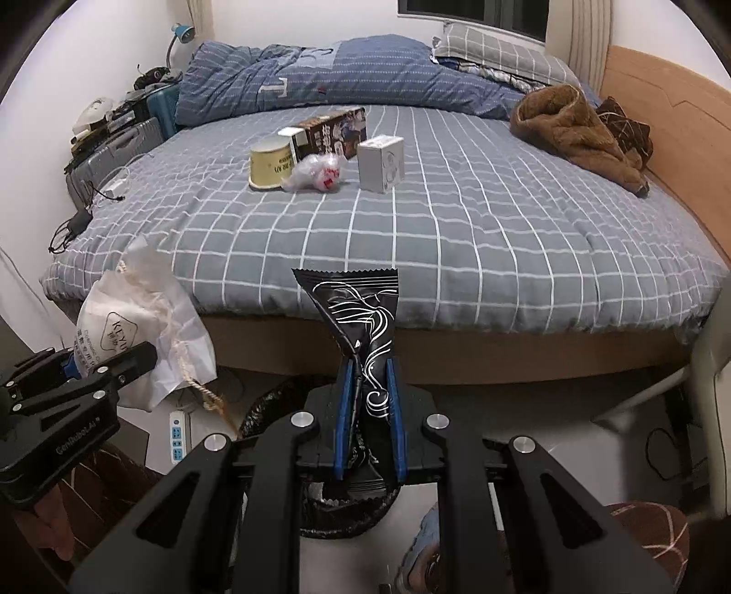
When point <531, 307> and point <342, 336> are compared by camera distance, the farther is point <531, 307>.
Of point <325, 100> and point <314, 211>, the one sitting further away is point <325, 100>.
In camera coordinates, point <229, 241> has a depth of 31.5 cm.
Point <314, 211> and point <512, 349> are 33.7 cm apart.
